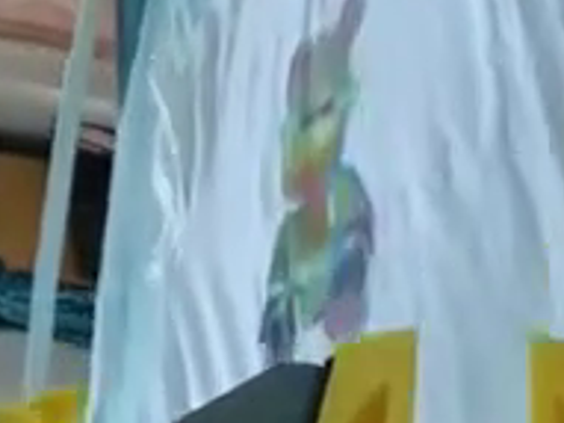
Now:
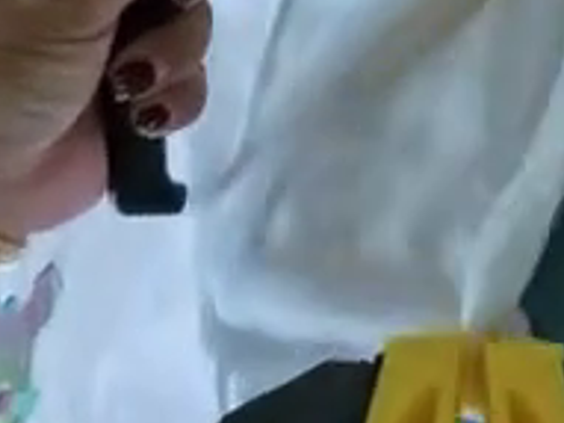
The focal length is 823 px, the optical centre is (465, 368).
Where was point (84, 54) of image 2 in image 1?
moved
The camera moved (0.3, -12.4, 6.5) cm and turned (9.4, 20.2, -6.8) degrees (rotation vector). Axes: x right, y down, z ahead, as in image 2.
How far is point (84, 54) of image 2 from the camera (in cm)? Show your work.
In image 1: it moved, so can't triangulate
Depth ≈ 20.4 cm
